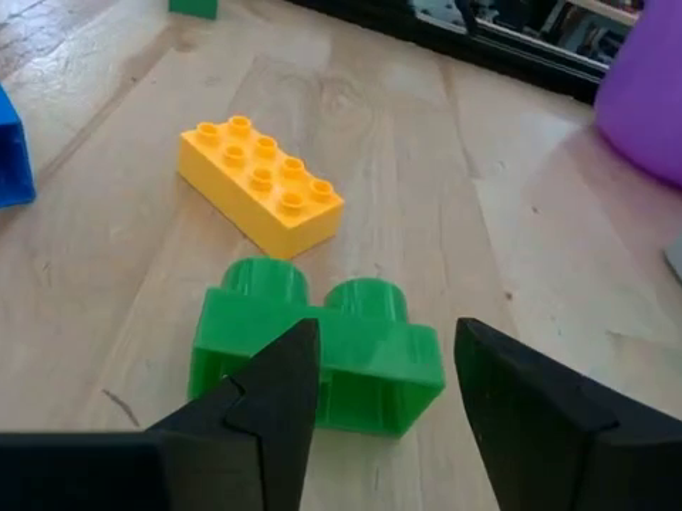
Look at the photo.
<question>Measure the sideways offset of the yellow brick at (x=283, y=205) from the jaws. No need to be exact. Say it as you would aloud.</question>
<answer>left by thirty-one millimetres</answer>
<question>Tell me the along-axis distance from the gripper's tips to the yellow brick at (x=283, y=205). No need to be exact. Say it as you would aloud.</question>
<answer>sixty-three millimetres</answer>
<question>Measure how far the green brick at (x=381, y=375) is from the gripper's fingertips. No need to be exact. Say it as you would aloud.</question>
<answer>twelve millimetres</answer>
